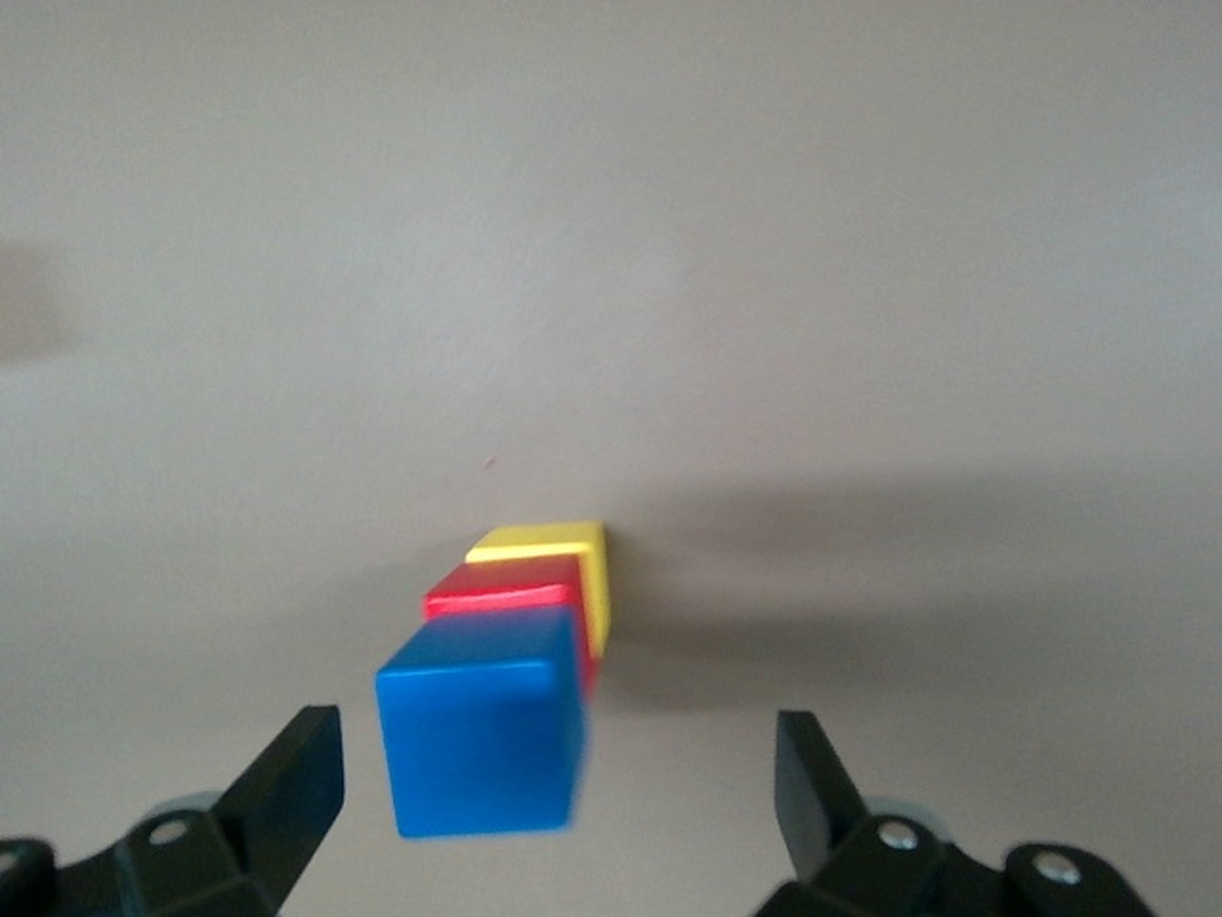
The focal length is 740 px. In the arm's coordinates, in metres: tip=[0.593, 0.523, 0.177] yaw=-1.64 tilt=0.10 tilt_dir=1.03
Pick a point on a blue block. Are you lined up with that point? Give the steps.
Blue block: pixel (484, 723)
Where the gripper would land: (623, 564)
Offset right in the picture ≈ -0.025 m
Offset up in the picture ≈ -0.008 m
Picture right, in the arm's axes = (cos(yaw), sin(yaw)) = (cos(-1.64), sin(-1.64)) = (-0.069, -0.998)
Picture up, in the arm's axes = (-sin(yaw), cos(yaw)) = (0.998, -0.069)
Move = offset right * picture right + offset up * picture up = -0.025 * (-0.069, -0.998) + (-0.008) * (0.998, -0.069) = (-0.006, 0.026) m
New position = tip + move = (0.593, 0.523) + (-0.006, 0.026) = (0.587, 0.549) m
Distance to move = sqrt((-0.006)^2 + 0.026^2) = 0.027 m
Lined up (within 0.02 m)? 0.027 >= 0.02, so no
